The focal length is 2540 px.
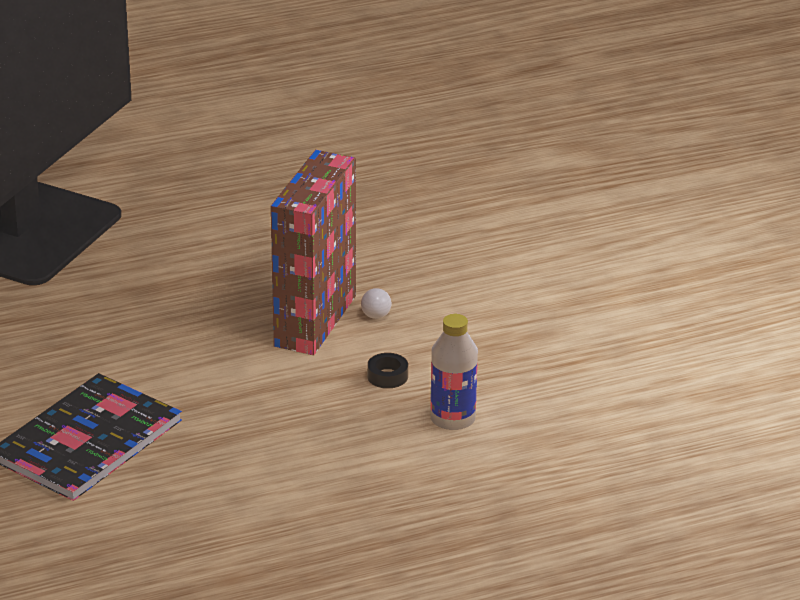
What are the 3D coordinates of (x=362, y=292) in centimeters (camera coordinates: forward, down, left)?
(337.3, -1.0, 5.0)

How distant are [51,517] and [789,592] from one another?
859mm

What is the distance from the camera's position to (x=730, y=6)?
13.359ft

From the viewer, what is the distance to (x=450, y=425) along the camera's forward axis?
3.118 meters

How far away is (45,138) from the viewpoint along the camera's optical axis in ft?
11.279

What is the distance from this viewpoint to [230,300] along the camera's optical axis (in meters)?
3.355

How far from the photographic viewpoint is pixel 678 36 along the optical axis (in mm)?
3985

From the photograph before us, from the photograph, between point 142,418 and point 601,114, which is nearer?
point 142,418

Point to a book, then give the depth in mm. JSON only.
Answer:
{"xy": [86, 436], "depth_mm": 3080}

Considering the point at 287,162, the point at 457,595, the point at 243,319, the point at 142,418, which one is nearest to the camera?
the point at 457,595

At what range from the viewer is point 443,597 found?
285.9 centimetres

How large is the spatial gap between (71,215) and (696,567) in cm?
108.3

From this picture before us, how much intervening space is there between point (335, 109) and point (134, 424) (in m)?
0.840

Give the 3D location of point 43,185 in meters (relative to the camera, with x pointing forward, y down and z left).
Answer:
(3.574, -0.161, 0.502)

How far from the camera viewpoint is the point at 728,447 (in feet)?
10.160

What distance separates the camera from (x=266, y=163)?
3.650 m

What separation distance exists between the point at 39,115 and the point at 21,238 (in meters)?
0.174
